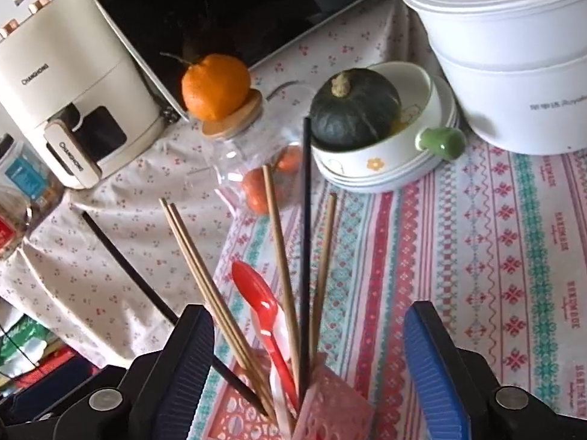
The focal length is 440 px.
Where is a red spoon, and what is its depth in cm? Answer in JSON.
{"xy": [249, 282], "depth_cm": 25.4}
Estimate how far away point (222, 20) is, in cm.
55.8
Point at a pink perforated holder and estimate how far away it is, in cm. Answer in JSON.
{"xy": [330, 437], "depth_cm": 26.4}
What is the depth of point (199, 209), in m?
0.747
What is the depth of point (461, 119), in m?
0.493
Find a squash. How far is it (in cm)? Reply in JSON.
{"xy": [356, 108], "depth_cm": 44.6}
